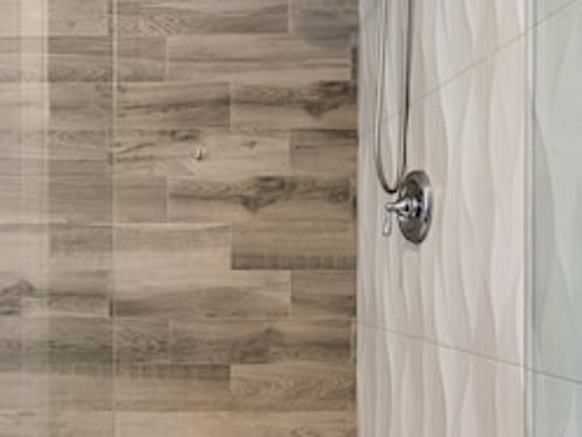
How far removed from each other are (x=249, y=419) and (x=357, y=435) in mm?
345

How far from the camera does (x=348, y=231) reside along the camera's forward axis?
256 centimetres

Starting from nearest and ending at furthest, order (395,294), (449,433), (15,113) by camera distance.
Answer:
(15,113) → (449,433) → (395,294)

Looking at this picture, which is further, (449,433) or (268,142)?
(268,142)

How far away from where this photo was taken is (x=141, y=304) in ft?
7.87

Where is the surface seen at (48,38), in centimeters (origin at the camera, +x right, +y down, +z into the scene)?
(-49, -36, 151)

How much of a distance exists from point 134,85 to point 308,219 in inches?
27.5

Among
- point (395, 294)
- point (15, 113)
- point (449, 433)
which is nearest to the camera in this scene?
point (15, 113)

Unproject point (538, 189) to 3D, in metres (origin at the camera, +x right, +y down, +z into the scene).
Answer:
(0.40, -0.04, 1.42)

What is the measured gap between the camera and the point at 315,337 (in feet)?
8.28

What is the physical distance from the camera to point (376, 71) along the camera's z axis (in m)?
2.41

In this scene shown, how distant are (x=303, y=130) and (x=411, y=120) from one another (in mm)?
503

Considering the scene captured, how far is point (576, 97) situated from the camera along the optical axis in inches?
51.3

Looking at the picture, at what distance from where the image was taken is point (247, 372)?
2.47 metres

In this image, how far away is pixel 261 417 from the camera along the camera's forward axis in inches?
97.3

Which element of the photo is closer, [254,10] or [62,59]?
[62,59]

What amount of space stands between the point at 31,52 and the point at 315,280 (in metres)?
1.31

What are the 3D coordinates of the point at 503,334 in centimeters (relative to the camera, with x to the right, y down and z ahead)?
(39, 22, 157)

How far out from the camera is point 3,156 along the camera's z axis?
1.46 meters

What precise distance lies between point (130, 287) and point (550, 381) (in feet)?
4.44

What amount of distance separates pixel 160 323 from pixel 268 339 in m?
0.35

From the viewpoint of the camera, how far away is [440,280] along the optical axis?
190 cm
